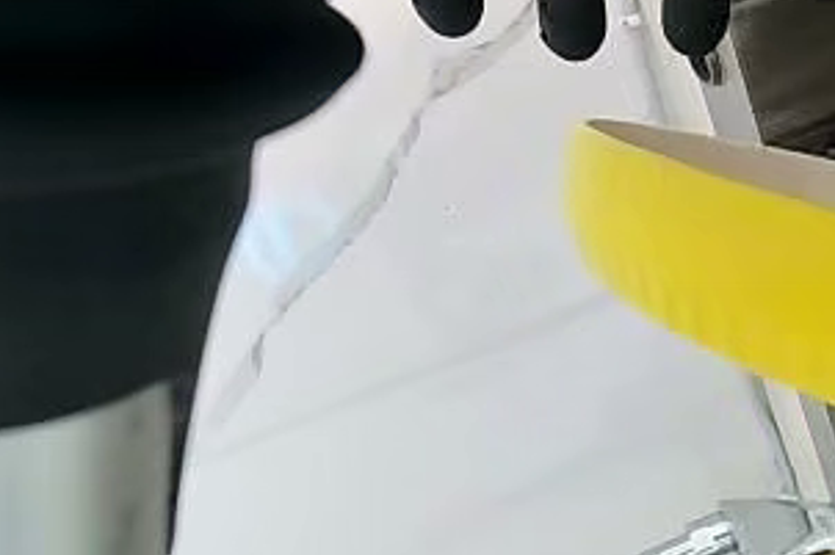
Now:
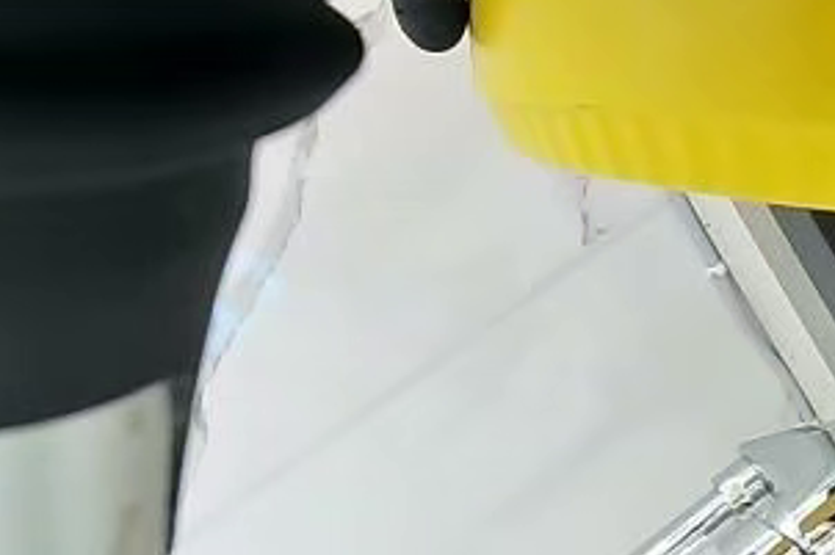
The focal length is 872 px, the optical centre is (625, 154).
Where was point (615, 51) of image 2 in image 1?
[663, 195]
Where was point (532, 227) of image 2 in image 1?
[577, 257]
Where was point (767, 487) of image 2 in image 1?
[734, 545]
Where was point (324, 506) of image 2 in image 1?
[342, 457]
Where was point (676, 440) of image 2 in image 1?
[661, 479]
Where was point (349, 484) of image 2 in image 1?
[368, 443]
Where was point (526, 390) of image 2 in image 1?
[539, 400]
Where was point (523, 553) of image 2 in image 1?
[502, 545]
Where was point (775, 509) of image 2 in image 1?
out of view
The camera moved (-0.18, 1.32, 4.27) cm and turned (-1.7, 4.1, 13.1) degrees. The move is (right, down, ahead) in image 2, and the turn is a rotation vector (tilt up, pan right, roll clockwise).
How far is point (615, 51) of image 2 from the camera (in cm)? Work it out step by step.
Same point in image 1: (663, 195)
Lens distortion: small
With the camera's turn undone = (663, 195) rotated by (1.7, -4.1, -13.1) degrees = (606, 167)
Parallax in y = 167 - 51 = 116 px
Pixels from centre = 167 - 154 = 13 px
Depth = (focal length · move down - pixels from centre · move ahead) / parallax = (872 · 1.32 - 13 · 4.27) / 116 = (1151.04 - 55.51) / 116 = 1095.53 / 116 = 9.4 cm
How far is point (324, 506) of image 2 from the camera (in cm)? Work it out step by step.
Same point in image 1: (342, 457)
Lens distortion: small
With the camera's turn undone = (342, 457) rotated by (1.7, -4.1, -13.1) degrees = (350, 499)
Parallax in x = 350 - 324 = 26 px
Pixels from centre = 350 - 625 = -275 px
Depth = (focal length · move right - pixels from centre · move ahead) / parallax = (872 · (-0.18) - (-275) · 4.27) / 26 = (-156.96 - (-1174.25)) / 26 = 1017.29 / 26 = 39.1 cm
